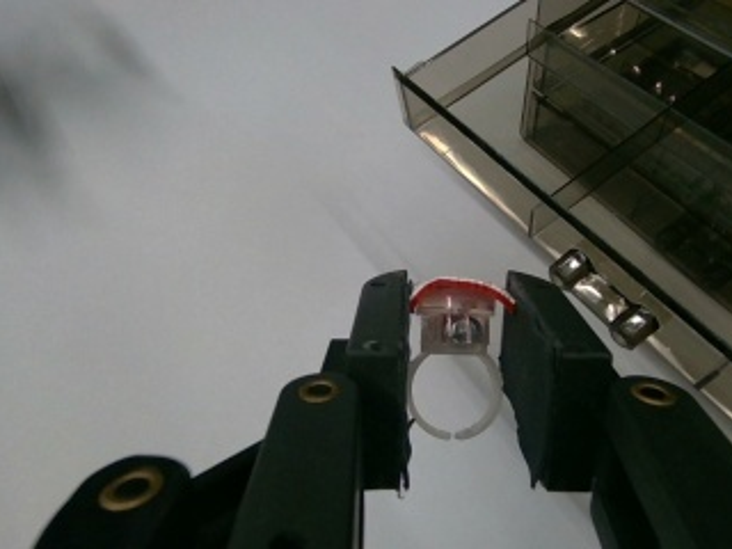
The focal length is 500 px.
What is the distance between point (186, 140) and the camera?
1.093ft

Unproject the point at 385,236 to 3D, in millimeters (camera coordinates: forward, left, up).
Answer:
(266, -11, 20)

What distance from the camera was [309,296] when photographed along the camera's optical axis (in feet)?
0.842

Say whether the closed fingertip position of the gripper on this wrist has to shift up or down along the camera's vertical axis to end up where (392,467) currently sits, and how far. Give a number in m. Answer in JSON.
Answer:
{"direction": "down", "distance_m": 0.022}

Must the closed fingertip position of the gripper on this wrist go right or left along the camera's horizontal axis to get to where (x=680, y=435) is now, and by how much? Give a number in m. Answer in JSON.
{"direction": "right", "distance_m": 0.019}

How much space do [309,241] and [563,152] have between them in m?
0.144

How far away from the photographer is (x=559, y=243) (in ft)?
0.520

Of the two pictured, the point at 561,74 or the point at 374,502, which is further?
the point at 561,74

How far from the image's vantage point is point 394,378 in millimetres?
72

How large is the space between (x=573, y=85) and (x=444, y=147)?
0.087m

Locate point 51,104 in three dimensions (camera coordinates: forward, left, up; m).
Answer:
(0.378, 0.227, 0.124)

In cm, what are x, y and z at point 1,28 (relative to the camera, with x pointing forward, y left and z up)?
(44.1, 30.4, 20.7)

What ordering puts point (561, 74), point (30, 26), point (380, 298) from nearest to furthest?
point (380, 298)
point (561, 74)
point (30, 26)

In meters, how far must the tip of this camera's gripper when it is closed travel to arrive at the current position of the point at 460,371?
0.120

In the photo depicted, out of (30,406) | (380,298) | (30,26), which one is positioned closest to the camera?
(380,298)

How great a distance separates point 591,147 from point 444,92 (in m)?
0.087

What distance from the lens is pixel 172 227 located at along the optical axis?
297 mm

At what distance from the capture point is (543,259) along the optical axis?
24.1 centimetres

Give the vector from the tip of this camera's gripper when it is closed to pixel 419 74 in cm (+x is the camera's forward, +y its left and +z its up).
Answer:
(7.5, -0.2, 8.2)

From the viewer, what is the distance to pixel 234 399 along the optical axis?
0.237 m

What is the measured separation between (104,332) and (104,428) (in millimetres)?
52

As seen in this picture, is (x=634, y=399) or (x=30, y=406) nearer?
(x=634, y=399)

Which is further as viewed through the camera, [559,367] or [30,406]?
[30,406]

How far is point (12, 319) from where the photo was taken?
0.936 ft

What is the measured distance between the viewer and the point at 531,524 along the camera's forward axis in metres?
0.186

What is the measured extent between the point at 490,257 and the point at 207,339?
0.486ft

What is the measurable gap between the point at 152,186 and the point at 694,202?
295 millimetres
